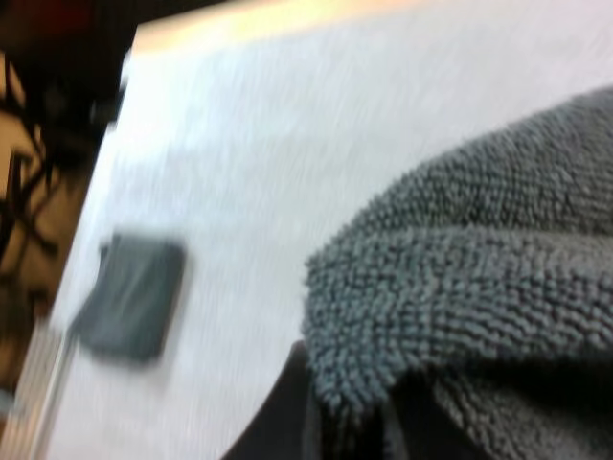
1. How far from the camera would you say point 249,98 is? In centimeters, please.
Approximately 64.5 cm
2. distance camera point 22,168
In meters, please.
Approximately 2.156 m
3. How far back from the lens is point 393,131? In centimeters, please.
Approximately 51.5 cm
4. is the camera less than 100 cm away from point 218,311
Yes
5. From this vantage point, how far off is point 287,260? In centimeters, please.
Approximately 55.1 cm
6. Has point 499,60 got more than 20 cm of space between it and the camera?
Yes
